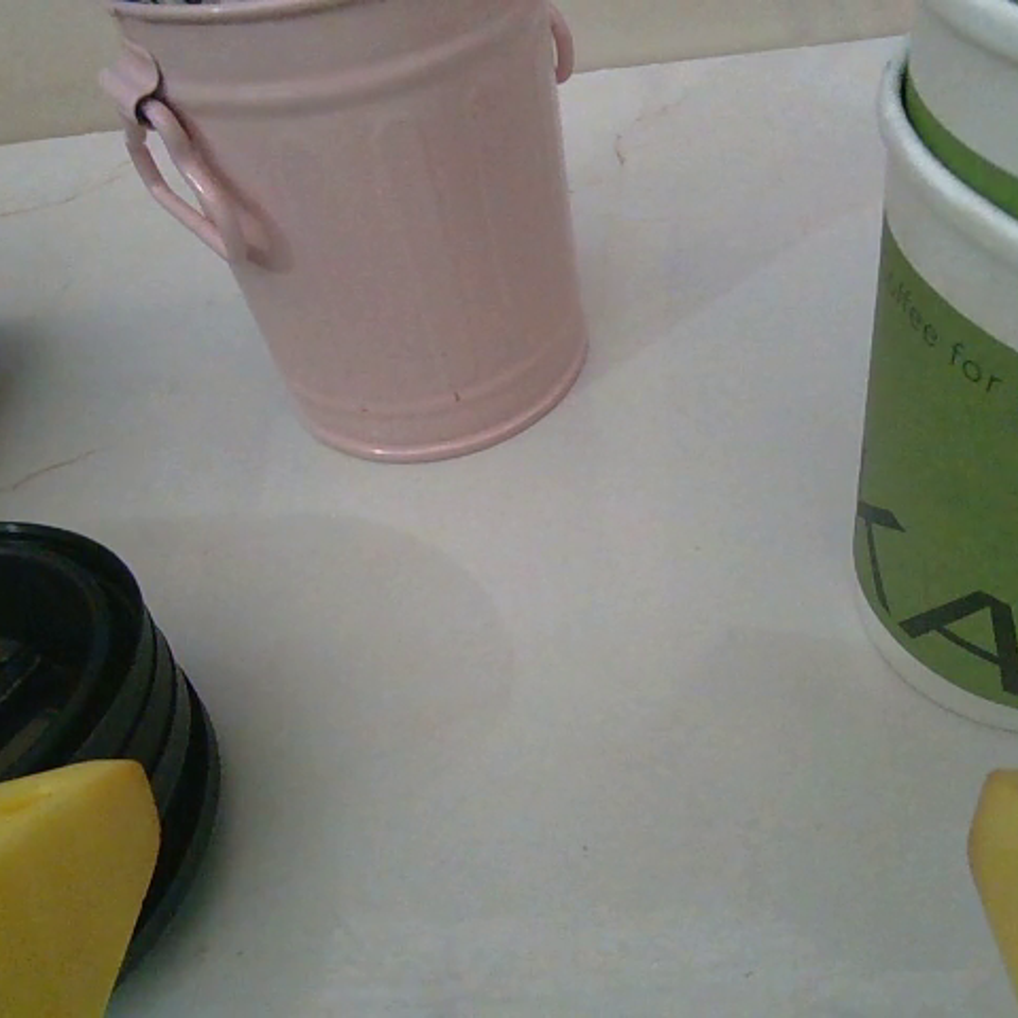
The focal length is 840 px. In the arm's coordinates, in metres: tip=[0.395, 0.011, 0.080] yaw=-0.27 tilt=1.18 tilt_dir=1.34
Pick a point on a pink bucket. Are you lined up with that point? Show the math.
Pink bucket: pixel (367, 147)
Where the gripper would land if lowered vertically: (604, 950)
Gap right in the picture ≈ -0.036 m
Gap up in the picture ≈ 0.121 m
Picture right, in the arm's axes = (cos(yaw), sin(yaw)) = (cos(-0.27), sin(-0.27)) = (0.964, -0.267)
Picture up, in the arm's axes = (-sin(yaw), cos(yaw)) = (0.267, 0.964)
Move = gap right × picture right + gap up × picture up = -0.036 × (0.964, -0.267) + 0.121 × (0.267, 0.964) = (-0.002, 0.126) m
Goal = tip + move = (0.395, 0.011) + (-0.002, 0.126) = (0.393, 0.137) m
Length of the move = √((-0.002)² + 0.126²) = 0.126 m
Lined up (within 0.02 m)? 0.126 ≥ 0.02, so no
